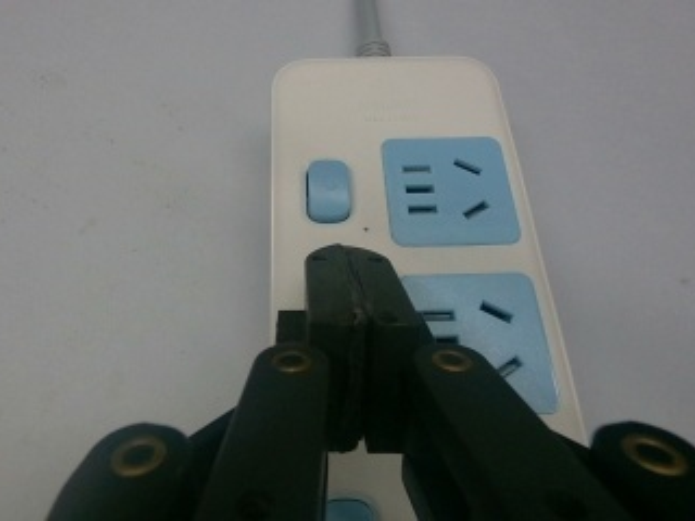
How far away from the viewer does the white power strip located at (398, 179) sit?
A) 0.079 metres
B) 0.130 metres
B
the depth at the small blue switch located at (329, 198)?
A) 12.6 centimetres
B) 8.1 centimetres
A
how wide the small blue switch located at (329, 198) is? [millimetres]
12 millimetres
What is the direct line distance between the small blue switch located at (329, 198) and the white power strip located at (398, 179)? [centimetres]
2.1 centimetres
